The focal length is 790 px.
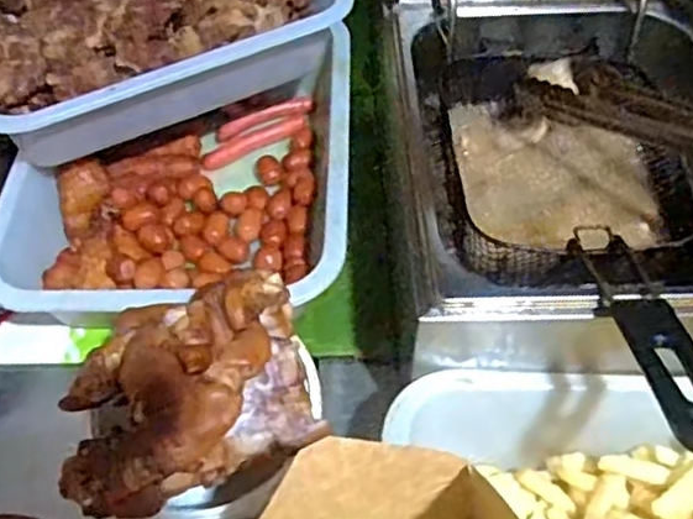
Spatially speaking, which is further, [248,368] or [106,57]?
[106,57]

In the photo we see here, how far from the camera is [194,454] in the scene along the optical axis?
0.490m

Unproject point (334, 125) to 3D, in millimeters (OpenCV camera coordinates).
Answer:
(-11, -121, 706)

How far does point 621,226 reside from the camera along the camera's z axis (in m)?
0.663

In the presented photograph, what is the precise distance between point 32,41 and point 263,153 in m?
0.256

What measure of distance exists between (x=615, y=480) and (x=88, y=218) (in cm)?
50.2

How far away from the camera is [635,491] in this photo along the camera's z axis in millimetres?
570

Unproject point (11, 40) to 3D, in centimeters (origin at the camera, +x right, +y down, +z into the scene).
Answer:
(-28.0, -18.3, 62.8)

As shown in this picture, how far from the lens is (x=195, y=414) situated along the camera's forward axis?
1.619 feet

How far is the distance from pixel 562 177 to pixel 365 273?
0.191 meters

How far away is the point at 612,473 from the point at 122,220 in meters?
0.458

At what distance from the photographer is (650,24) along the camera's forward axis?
726mm

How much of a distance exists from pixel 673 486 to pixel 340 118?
39.0 centimetres

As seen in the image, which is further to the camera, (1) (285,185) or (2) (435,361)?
(1) (285,185)

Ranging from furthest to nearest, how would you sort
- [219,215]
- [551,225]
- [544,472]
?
[219,215] > [551,225] > [544,472]

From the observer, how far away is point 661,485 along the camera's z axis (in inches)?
22.12

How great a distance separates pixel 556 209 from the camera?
675 mm

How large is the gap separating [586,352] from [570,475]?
88 mm

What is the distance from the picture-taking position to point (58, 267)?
686 millimetres

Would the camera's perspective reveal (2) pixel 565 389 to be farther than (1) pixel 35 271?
No

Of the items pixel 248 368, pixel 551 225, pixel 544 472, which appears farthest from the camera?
pixel 551 225

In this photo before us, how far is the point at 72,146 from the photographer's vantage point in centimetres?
68.2

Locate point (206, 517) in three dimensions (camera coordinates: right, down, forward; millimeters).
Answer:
(-92, 168, 520)
